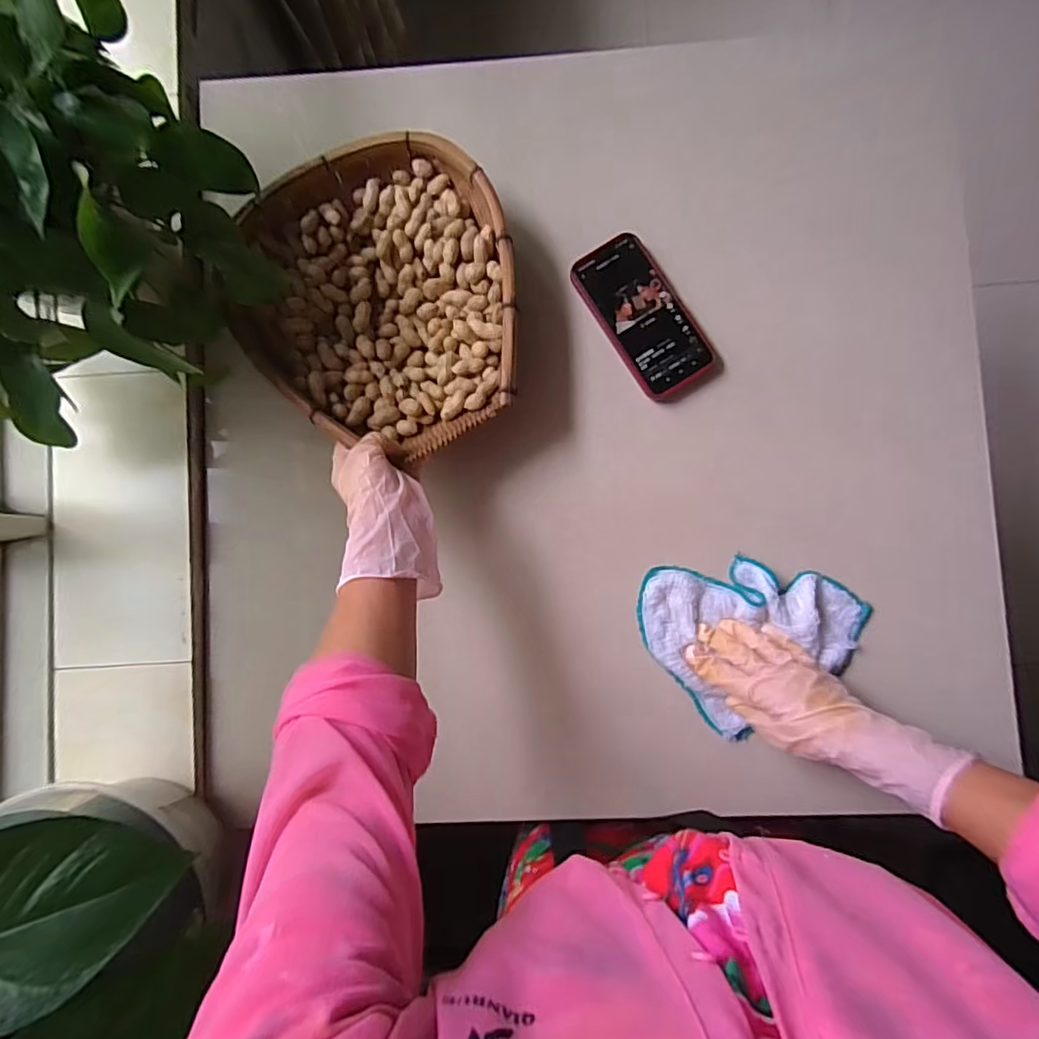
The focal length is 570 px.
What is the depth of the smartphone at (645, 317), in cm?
57.3
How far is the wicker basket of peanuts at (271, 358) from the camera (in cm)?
55.3
